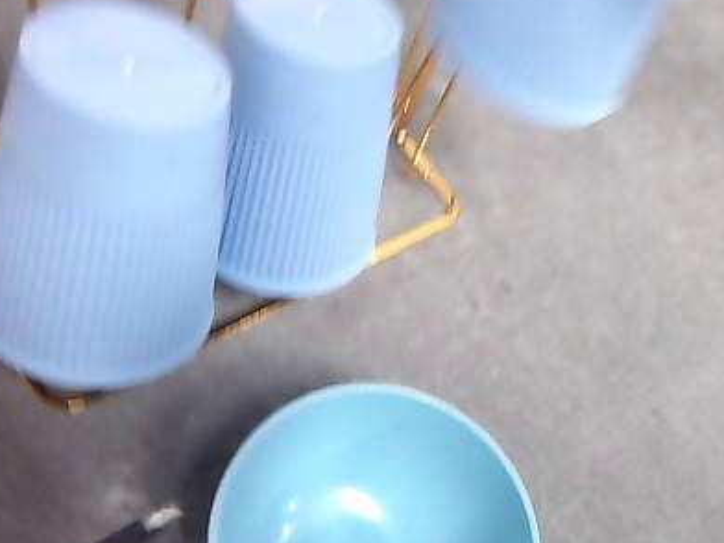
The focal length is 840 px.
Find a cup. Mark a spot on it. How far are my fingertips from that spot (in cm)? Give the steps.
Where the fingertips would meet: at (495, 529), depth ~ 12.3 cm
Cup: at (91, 276), depth ~ 26.0 cm
Forward = object depth - fingertip depth = 26.0 - 12.3 = 13.7 cm
Right of the fingertips ~ -12.3 cm
Down from the fingertips ~ -4.6 cm
Distance = sqrt(forward**2 + right**2 + down**2) = sqrt(13.7**2 + (-12.3)**2 + (-4.6)**2) = 19.0 cm
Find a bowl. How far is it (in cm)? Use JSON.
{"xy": [374, 540], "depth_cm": 34.0}
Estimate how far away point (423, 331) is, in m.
0.42
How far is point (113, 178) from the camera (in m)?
0.24
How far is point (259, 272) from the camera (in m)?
0.33
